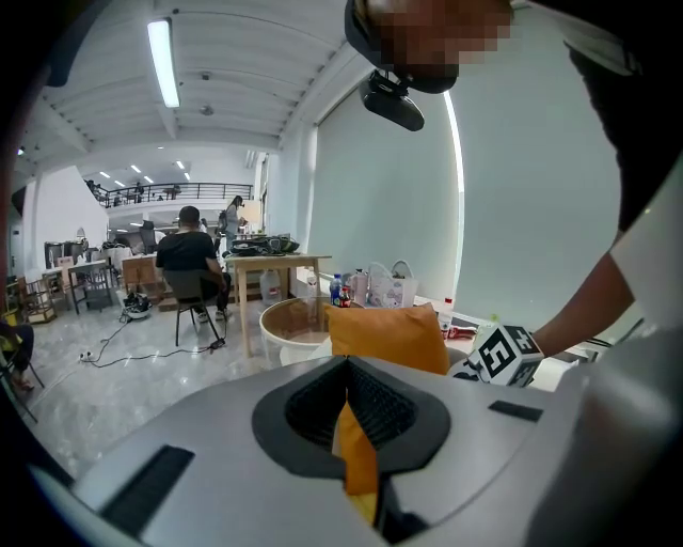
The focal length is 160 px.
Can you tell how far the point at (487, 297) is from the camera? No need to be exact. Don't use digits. Sixty-three centimetres
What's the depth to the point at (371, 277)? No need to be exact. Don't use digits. One hundred seven centimetres
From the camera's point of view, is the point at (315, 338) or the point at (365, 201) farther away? The point at (365, 201)
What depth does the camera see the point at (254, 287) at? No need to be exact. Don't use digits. Two hundred forty centimetres
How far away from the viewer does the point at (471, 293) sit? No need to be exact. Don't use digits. Sixty-nine centimetres
